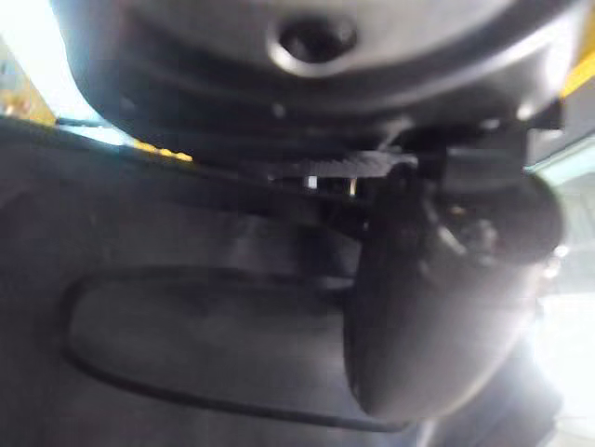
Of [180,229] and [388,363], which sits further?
[180,229]

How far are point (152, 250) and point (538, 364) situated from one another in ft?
0.44

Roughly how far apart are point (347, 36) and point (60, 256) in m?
0.08

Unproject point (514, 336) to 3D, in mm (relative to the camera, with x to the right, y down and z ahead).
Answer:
(32, 15, 43)

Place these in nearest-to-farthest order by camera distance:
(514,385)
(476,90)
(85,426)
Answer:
1. (476,90)
2. (85,426)
3. (514,385)

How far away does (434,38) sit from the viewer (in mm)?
34

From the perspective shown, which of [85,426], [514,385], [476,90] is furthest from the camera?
[514,385]

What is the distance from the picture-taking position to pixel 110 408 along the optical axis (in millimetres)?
65

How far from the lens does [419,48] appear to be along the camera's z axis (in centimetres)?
3.5

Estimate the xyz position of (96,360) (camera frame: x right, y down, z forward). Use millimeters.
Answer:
(-52, 30, 67)

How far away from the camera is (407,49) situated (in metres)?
0.04

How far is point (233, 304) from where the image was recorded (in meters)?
0.07

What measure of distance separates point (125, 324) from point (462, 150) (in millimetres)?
82

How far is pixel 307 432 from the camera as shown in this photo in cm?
7.5

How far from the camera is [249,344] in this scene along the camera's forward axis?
0.243 feet

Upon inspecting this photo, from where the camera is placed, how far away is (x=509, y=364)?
0.10 m

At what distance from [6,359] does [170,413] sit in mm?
38

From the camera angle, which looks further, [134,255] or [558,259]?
[134,255]

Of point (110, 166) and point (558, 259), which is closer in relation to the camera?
point (558, 259)

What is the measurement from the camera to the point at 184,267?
0.07 m

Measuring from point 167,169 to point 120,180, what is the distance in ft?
0.04

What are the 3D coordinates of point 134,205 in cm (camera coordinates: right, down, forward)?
(-4.6, -0.8, 7.2)

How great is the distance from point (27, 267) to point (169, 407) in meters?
0.05
